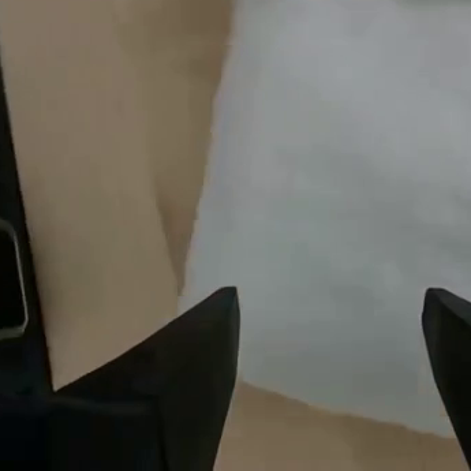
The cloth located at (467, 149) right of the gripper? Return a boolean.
True

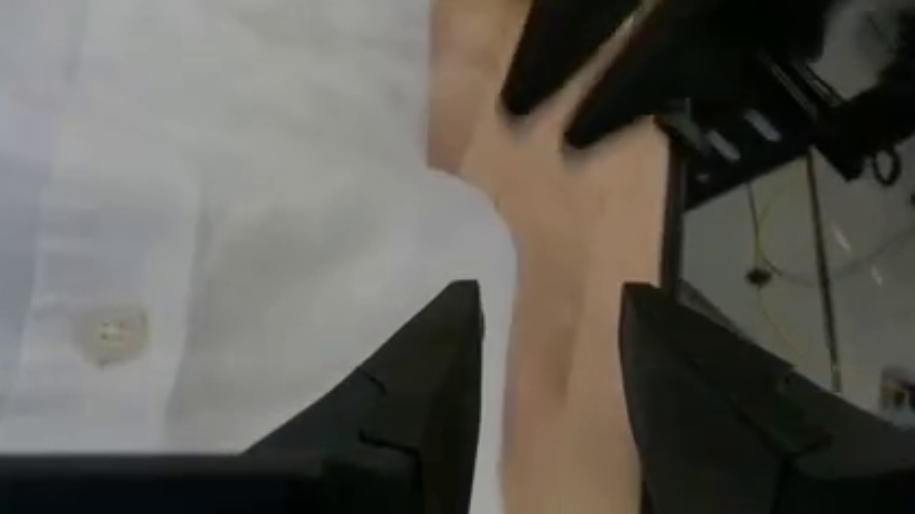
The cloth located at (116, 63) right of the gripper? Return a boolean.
False

